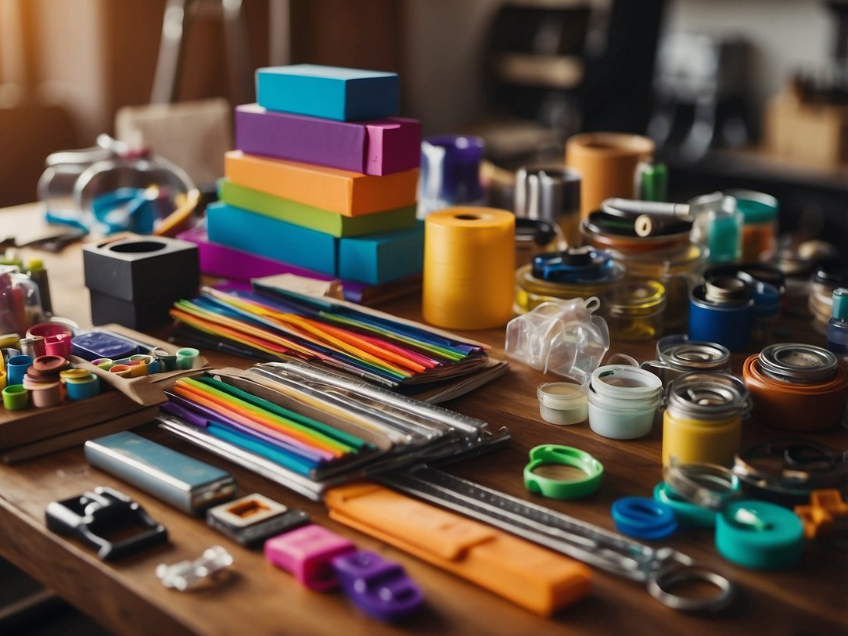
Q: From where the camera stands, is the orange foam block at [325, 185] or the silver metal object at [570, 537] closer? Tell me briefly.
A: The silver metal object.
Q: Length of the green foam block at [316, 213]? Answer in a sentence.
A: It measures roughly 13.6 cm.
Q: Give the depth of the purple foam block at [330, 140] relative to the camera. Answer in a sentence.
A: The camera is 108.1 cm from the purple foam block at [330, 140].
